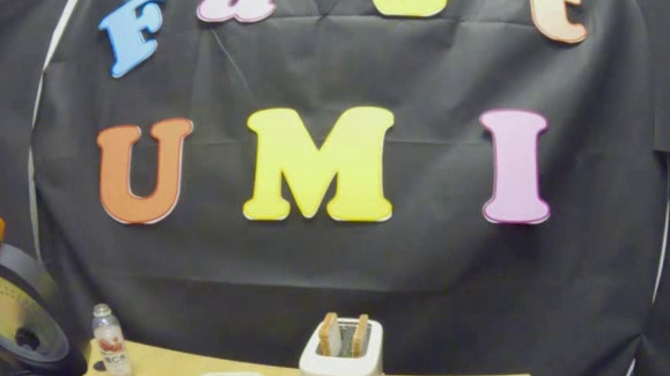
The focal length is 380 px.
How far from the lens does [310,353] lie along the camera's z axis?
54.9 centimetres

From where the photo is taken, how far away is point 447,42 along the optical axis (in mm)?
874

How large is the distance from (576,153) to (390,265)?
567 mm

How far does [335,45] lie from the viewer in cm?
91.2

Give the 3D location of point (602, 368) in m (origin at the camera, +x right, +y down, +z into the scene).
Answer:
(0.720, 0.522, 0.695)

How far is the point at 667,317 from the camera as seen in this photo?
1.973 feet

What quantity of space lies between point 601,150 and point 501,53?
1.246ft

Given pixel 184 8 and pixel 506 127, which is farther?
pixel 184 8

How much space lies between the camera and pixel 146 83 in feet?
3.092

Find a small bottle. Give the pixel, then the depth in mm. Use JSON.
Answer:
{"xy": [110, 340], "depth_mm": 614}

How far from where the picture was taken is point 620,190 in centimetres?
74.4

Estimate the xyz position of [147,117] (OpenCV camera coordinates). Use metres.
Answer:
(-0.524, -0.246, 0.935)

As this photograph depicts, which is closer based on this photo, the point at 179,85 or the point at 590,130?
the point at 590,130

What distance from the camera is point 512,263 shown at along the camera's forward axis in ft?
2.567

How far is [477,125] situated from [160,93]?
84.3cm

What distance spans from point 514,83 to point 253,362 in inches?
41.48

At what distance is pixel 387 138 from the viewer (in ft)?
2.860
